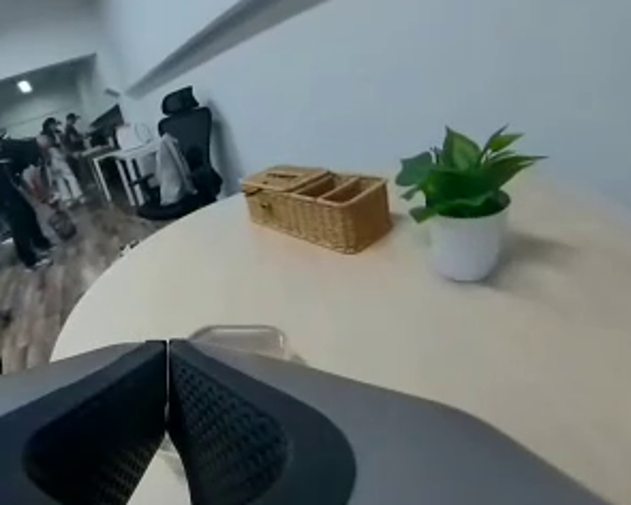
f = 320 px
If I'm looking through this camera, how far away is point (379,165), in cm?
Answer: 145.1 centimeters
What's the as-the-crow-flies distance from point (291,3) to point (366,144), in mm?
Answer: 739 millimeters
